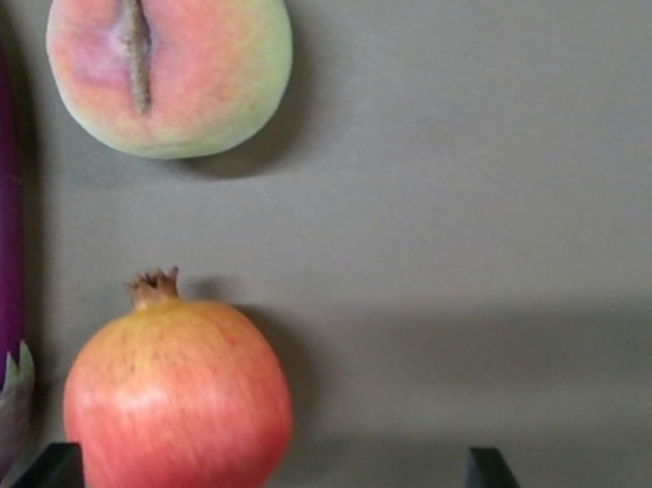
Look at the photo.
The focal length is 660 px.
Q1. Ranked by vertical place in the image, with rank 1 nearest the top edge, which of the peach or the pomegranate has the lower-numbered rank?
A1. the peach

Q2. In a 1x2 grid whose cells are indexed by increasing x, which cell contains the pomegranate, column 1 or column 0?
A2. column 0

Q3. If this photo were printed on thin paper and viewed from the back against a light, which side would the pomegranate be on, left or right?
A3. right

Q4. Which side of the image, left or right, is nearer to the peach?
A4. left

